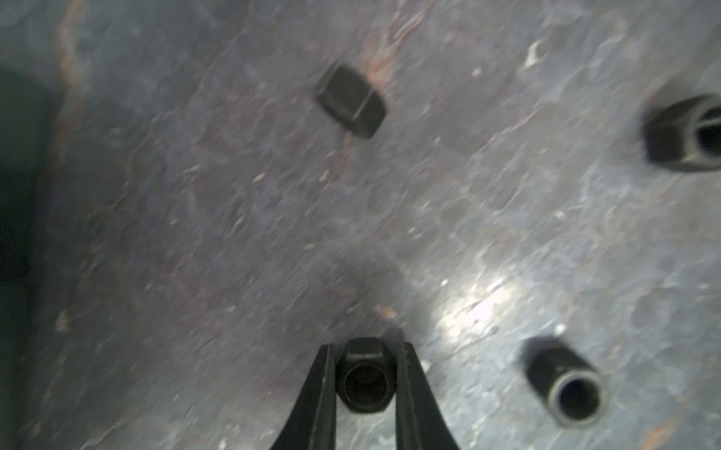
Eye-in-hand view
How far apart are the spot at pixel (x=211, y=104) and the spot at pixel (x=581, y=365) in real space, point to point in millimeters?
157 millimeters
camera to the spot at pixel (x=211, y=104) distance pls
(in millimeters)
92 millimeters
If I'm looking through this camera, how far away is the spot at pixel (x=259, y=53) in millimeters?
90 millimeters
Can you tell how far the spot at pixel (x=130, y=371) is from the camera in millimeters?
101 millimeters
Estimate depth: the spot at pixel (x=581, y=365). (in millimeters)
87 millimeters
the depth at the spot at pixel (x=415, y=368) in millimeters?
80 millimeters
